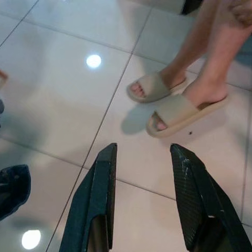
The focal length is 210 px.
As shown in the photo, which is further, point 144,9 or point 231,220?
point 144,9

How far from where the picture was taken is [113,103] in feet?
2.75

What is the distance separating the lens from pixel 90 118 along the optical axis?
2.630 ft

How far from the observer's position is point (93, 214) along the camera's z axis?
6.8 centimetres

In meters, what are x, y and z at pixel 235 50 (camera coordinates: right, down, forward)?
(0.287, -0.200, 0.557)

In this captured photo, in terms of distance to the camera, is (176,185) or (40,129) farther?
(40,129)

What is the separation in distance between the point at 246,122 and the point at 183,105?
14.91 inches

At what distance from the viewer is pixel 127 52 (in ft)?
3.10

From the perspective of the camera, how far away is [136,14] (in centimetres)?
104.9

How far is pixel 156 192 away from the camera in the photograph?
0.72 metres

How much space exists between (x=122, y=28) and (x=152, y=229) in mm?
859

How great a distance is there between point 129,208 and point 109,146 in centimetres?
63.5

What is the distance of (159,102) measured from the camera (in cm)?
86.1

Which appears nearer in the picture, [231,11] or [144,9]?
[231,11]

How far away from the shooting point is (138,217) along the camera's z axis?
0.68 metres

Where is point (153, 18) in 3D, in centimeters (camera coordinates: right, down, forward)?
(13.7, -54.0, 105.1)

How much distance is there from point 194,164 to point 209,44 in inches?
23.05
